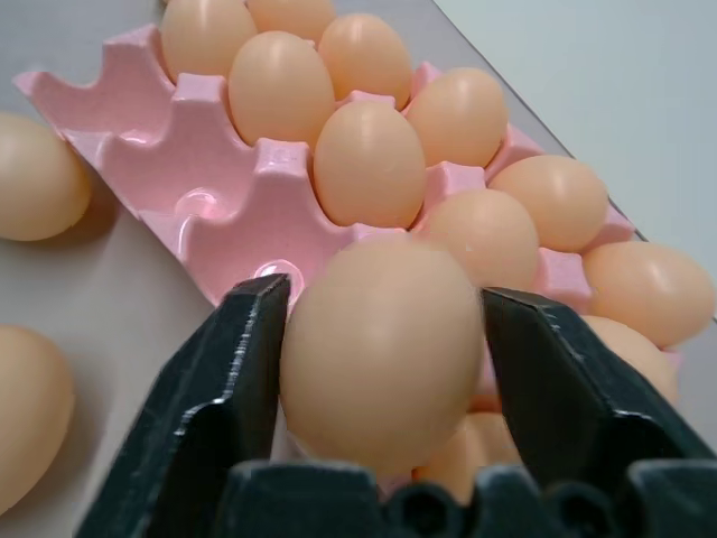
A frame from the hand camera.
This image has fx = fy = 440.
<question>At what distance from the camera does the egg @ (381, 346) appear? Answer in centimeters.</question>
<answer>7.7cm, roughly.</answer>
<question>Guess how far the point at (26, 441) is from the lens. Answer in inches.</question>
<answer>The camera is 3.9in from the point at (26, 441).</answer>
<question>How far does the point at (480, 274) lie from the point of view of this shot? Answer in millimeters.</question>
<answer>The depth is 127mm.</answer>
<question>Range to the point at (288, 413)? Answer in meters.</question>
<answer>I'd estimate 0.084m.</answer>
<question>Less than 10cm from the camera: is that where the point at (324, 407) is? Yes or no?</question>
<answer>Yes.</answer>
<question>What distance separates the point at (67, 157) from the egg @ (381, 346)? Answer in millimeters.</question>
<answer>About 124mm, straight-line.</answer>
